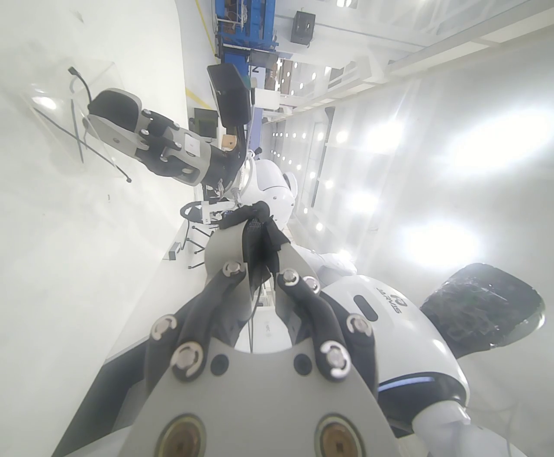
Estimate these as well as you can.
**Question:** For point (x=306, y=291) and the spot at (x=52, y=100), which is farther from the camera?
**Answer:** The spot at (x=52, y=100).

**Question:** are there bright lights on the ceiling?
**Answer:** yes, the ceiling has several bright lights.

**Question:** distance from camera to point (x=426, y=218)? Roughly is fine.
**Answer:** About 2.8 m.

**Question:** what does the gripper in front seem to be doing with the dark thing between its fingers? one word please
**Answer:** gripping

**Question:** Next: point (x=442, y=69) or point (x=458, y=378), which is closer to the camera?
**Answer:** Point (x=458, y=378).

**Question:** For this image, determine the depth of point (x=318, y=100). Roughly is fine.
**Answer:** About 5.7 m.

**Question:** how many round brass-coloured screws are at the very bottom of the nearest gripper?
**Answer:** there are two of them.

